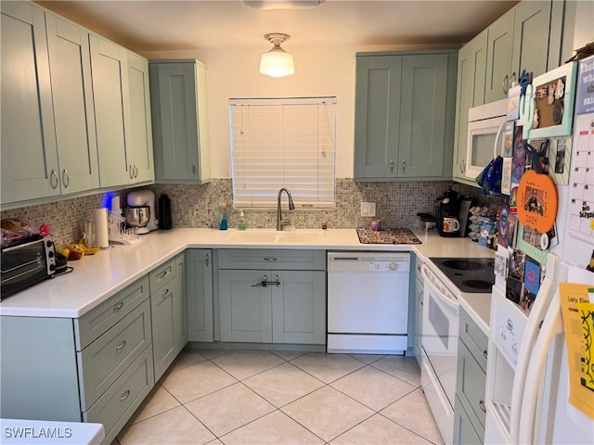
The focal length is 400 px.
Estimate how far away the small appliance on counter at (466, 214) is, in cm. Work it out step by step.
Edge pixels: (467, 196), (460, 236)
True size ≈ 32.2 cm
Size in pixels = √((467 - 460)² + (236 - 196)²) = 41 px
Distance from the camera = focal length × true size / size in pixels = 400 × 32.2 / 41 = 314.1 cm
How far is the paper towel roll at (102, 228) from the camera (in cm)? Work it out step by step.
Edge pixels: (100, 208), (102, 248)
True size ≈ 28.4 cm
Size in pixels = √((102 - 100)² + (248 - 208)²) = 40 px
Distance from the camera = focal length × true size / size in pixels = 400 × 28.4 / 40 = 284.0 cm
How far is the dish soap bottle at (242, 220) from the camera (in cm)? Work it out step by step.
Edge pixels: (242, 209), (242, 230)
True size ≈ 18.4 cm
Size in pixels = 230 - 209 = 21 px
Distance from the camera = focal length × true size / size in pixels = 400 × 18.4 / 21 = 350.5 cm
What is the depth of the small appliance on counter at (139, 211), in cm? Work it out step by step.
Edge pixels: (141, 189), (141, 234)
True size ≈ 37.1 cm
Size in pixels = 234 - 189 = 45 px
Distance from the camera = focal length × true size / size in pixels = 400 × 37.1 / 45 = 329.8 cm
